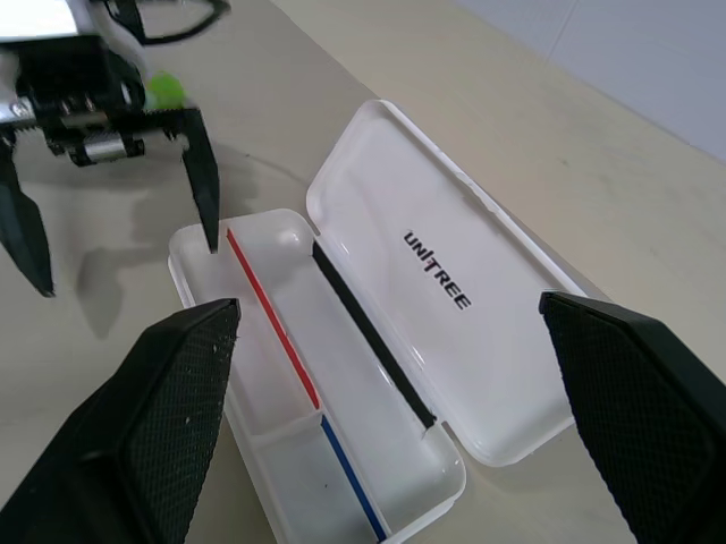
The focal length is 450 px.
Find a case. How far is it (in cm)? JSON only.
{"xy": [391, 323], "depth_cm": 25.6}
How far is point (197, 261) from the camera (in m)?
0.264
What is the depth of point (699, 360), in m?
0.067
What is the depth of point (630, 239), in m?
0.384
